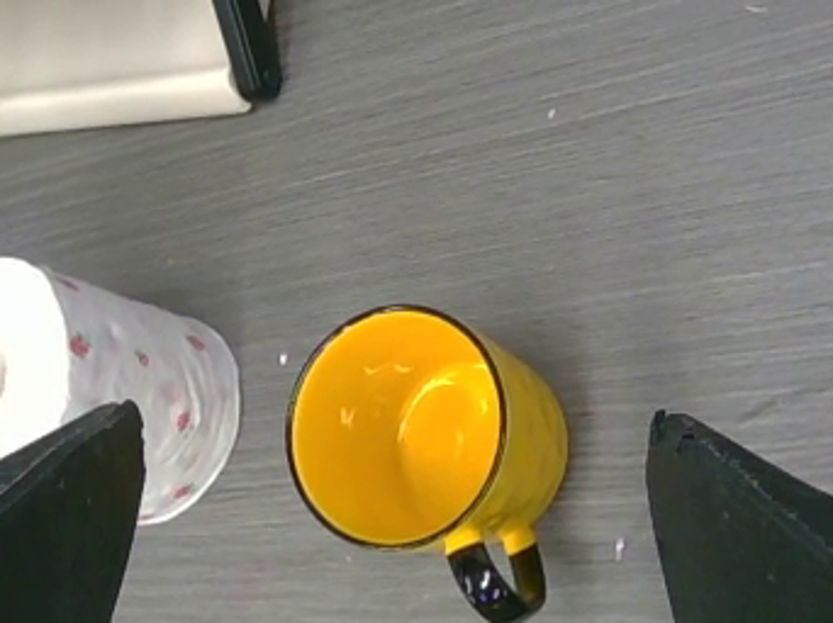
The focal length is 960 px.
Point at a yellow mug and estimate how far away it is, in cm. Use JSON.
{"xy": [427, 436], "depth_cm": 41.3}
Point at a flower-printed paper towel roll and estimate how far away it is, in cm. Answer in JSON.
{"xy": [20, 349], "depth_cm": 38.7}
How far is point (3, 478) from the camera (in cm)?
11.0
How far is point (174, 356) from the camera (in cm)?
43.6
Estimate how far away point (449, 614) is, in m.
0.404
